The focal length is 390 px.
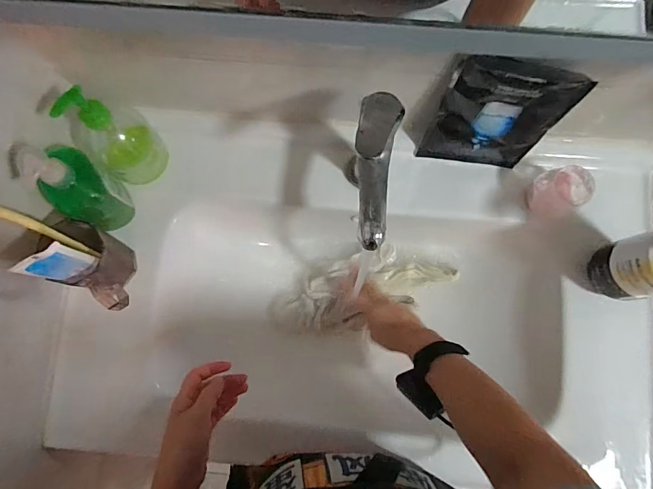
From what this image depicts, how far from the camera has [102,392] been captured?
48.8cm

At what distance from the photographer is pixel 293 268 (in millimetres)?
665

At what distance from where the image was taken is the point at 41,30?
430mm

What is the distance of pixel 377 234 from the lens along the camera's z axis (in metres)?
0.430

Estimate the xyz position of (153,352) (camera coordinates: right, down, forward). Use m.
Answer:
(-0.246, 0.154, 0.531)

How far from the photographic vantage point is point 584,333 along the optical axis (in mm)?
585

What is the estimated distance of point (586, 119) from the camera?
24.03 inches

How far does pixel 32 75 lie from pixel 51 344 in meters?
0.327

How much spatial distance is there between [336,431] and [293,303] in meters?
0.216

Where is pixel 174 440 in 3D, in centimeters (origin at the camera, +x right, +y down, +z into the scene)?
(-15.6, 20.3, 38.0)

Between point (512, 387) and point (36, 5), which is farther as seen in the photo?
point (512, 387)

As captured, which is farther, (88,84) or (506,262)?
(506,262)

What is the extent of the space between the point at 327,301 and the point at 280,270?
0.094m

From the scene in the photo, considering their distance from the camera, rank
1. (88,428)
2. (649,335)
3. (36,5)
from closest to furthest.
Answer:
(36,5)
(88,428)
(649,335)

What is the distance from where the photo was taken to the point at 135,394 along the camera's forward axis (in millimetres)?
507

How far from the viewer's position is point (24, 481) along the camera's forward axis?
438 mm

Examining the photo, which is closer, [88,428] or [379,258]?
[88,428]

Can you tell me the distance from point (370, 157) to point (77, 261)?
33.8 cm

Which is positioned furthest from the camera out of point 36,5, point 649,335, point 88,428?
point 649,335

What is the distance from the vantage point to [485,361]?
58.7 cm

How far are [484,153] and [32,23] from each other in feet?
1.810

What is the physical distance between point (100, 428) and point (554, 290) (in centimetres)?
62.6

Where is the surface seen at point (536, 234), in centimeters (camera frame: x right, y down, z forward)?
(28.3, -1.2, 54.5)
